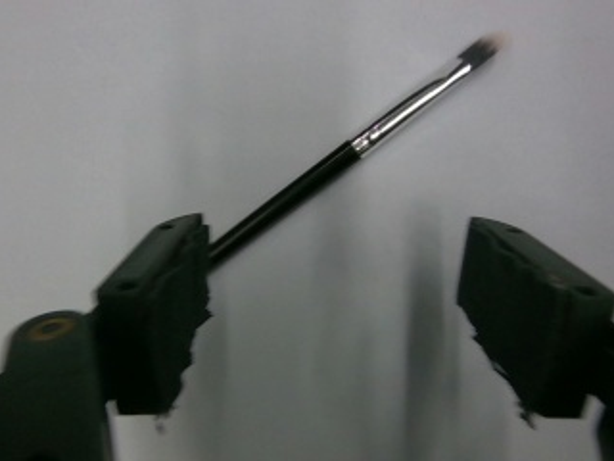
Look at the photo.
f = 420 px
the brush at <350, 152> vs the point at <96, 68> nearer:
the brush at <350, 152>
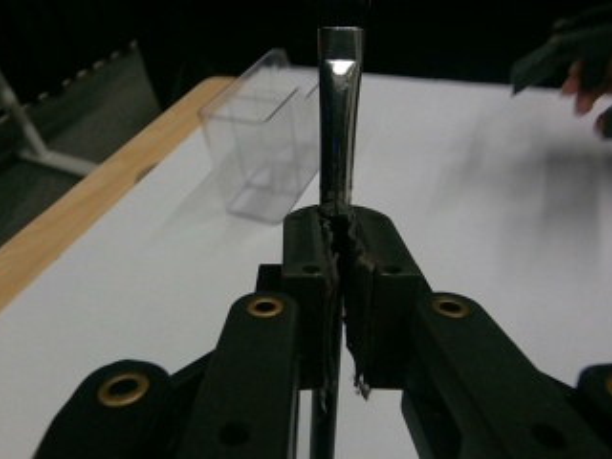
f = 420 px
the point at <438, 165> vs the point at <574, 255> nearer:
the point at <574, 255>
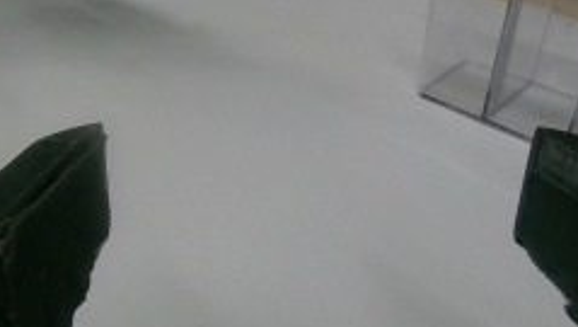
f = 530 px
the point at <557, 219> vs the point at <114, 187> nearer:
the point at <557, 219>
